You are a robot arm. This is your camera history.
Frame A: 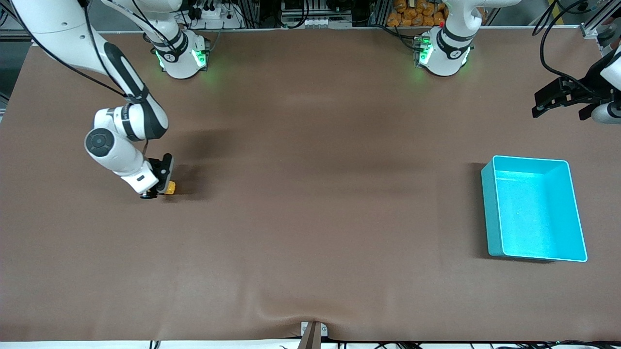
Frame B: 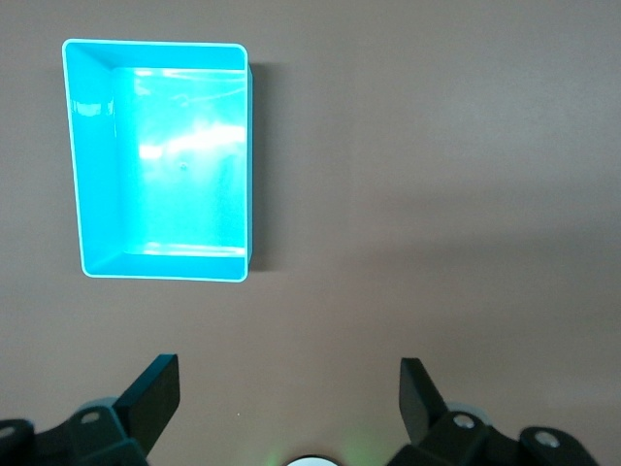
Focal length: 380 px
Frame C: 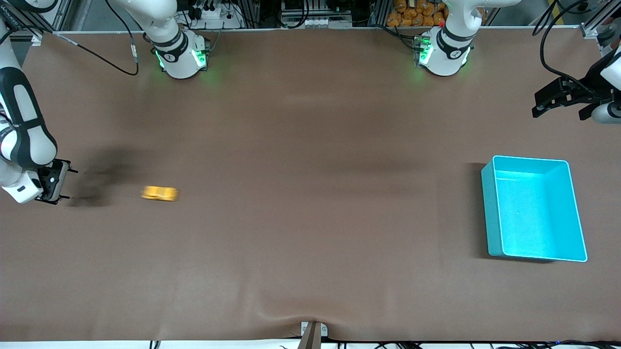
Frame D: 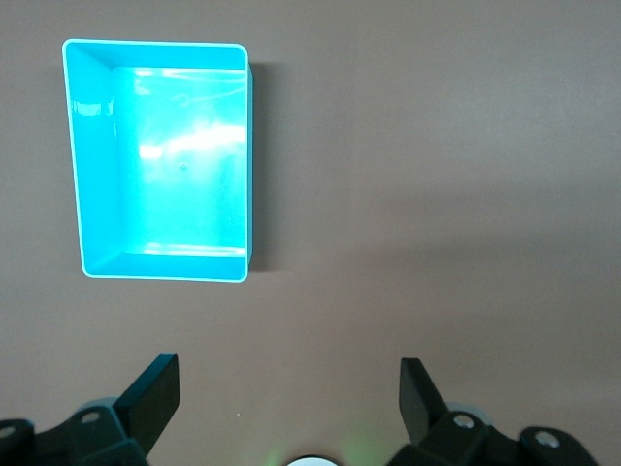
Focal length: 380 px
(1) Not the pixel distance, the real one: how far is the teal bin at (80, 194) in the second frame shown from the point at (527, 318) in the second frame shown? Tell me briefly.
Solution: It's about 75.5 centimetres.
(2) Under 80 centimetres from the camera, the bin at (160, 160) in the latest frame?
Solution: Yes
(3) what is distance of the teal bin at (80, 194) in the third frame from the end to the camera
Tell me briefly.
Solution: Looks like 53.6 centimetres.
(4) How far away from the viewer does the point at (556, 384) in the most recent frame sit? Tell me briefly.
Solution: The point at (556, 384) in the most recent frame sits about 69.0 centimetres away.
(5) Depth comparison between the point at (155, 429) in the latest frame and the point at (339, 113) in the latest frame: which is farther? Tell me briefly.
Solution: That would be the point at (339, 113) in the latest frame.
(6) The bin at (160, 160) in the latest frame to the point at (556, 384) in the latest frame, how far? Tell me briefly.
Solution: Around 80.9 centimetres, point to point.
